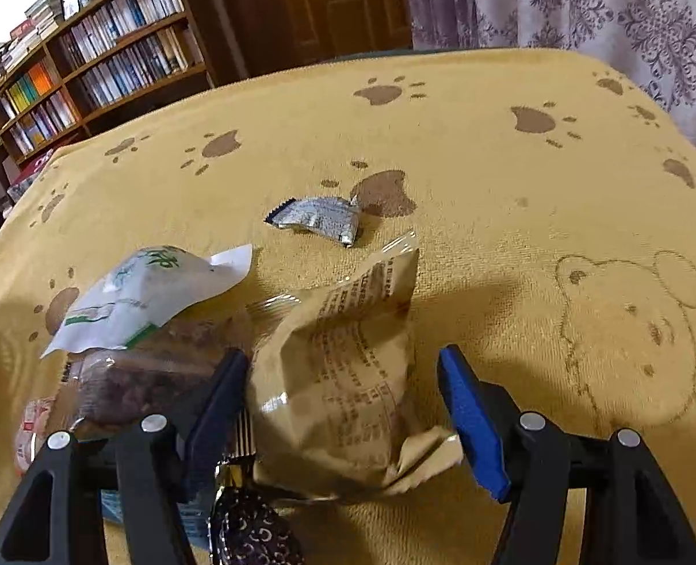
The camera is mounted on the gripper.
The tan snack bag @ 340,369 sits 10 cm from the camera.
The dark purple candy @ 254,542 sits 9 cm from the camera.
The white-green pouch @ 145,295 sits 13 cm from the camera.
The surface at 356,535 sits 10 cm from the camera.
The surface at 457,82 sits 27 cm from the camera.
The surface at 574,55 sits 28 cm from the camera.
